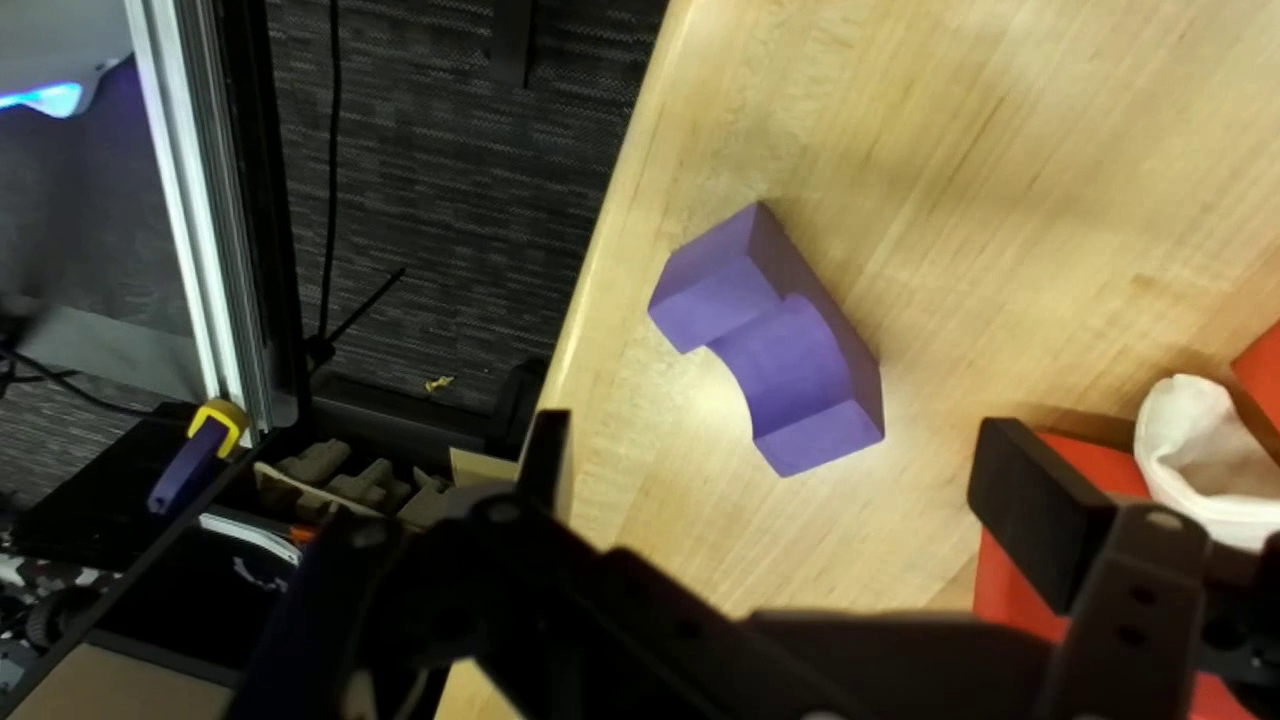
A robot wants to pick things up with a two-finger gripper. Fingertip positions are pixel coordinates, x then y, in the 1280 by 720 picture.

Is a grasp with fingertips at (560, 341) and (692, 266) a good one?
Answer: No

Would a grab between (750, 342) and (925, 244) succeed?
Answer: No

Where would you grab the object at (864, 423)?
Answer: [[702, 361], [855, 281]]

